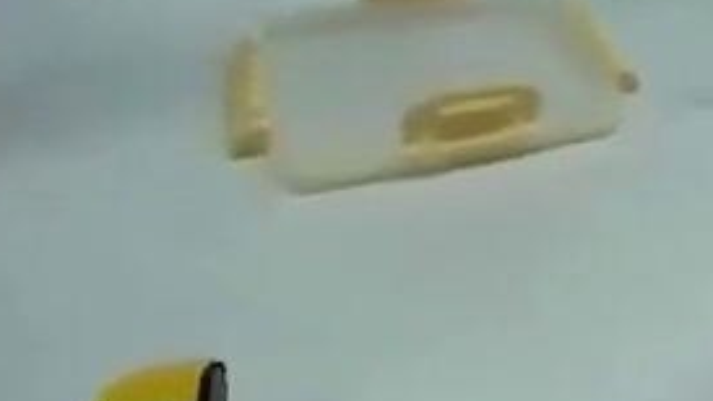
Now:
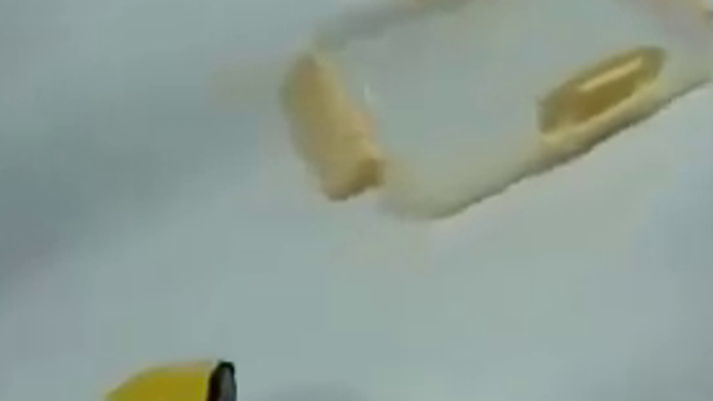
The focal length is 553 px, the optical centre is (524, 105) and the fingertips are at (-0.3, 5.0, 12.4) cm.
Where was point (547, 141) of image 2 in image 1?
[408, 151]
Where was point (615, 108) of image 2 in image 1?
[487, 137]
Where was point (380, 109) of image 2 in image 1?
[286, 93]
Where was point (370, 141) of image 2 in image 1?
[266, 118]
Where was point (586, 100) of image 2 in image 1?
[449, 122]
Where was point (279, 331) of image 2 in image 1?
[143, 262]
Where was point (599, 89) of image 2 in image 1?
[464, 115]
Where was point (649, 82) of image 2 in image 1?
[528, 121]
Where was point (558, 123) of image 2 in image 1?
[419, 137]
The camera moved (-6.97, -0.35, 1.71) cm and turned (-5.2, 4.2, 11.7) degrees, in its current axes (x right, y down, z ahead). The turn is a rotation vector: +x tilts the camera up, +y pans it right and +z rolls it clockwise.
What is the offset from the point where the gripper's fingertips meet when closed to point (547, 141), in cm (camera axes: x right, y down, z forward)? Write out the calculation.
In image 1: (408, 151)
Lens distortion: small
With the camera's turn undone = (408, 151) rotated by (5.2, -4.2, -11.7) degrees = (373, 128)
Disparity in x = 373 - 547 = -174 px
Pixels from centre = 373 - 524 = -151 px
Depth = (focal length · move right - pixels from centre · move ahead) / disparity = (553 · (-6.97) - (-151) · 1.71) / (-174) = (-3854.41 - (-258.21)) / (-174) = -3596.2 / (-174) = 20.7 cm
Right of the camera = (x - centre x) · depth / focal length = (547 - 524) · 20.7 / 553 = 0.9 cm
Down from the camera = (y - centre y) · depth / focal length = (141 - 105) · 20.7 / 553 = 1.3 cm
From the fingertips = (right, down, depth) - fingertips = (0.9, 1.3, 20.7) - (-0.3, 5.0, 12.4) = (1.2, -3.7, 8.3) cm
Is that point where the fingertips would close? no
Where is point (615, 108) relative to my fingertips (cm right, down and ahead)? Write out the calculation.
In image 1: (487, 137)
Lens distortion: small
With the camera's turn undone = (487, 137) rotated by (5.2, -4.2, -11.7) degrees = (449, 98)
Disparity in x = 449 - 615 = -166 px
Pixels from centre = 449 - 524 = -75 px
Depth = (focal length · move right - pixels from centre · move ahead) / disparity = (553 · (-6.97) - (-75) · 1.71) / (-166) = (-3854.41 - (-128.25)) / (-166) = -3726.16 / (-166) = 22.4 cm
Right of the camera = (x - centre x) · depth / focal length = (615 - 524) · 22.4 / 553 = 3.7 cm
Down from the camera = (y - centre y) · depth / focal length = (108 - 105) · 22.4 / 553 = 0.1 cm
From the fingertips = (right, down, depth) - fingertips = (3.7, 0.1, 22.4) - (-0.3, 5.0, 12.4) = (4.0, -4.9, 10.0) cm
Is that point where the fingertips would close? no
